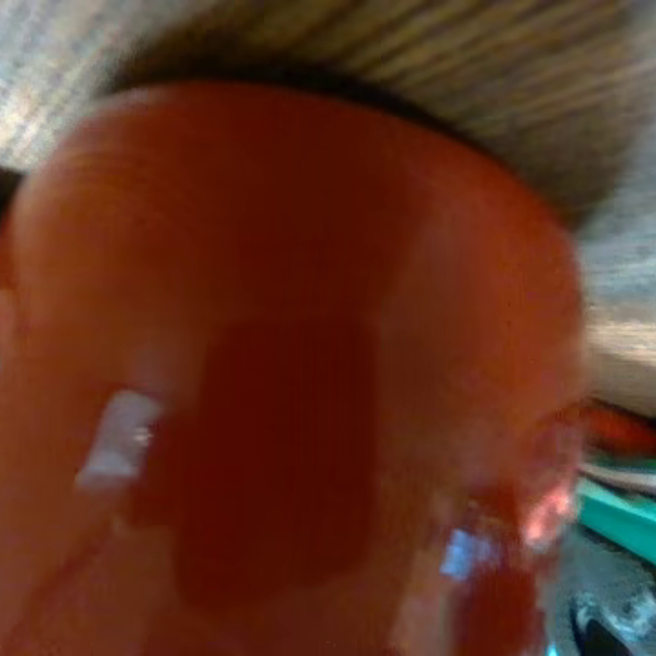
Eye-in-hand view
the red-orange sauce bottle separation from fingertips: 51 millimeters
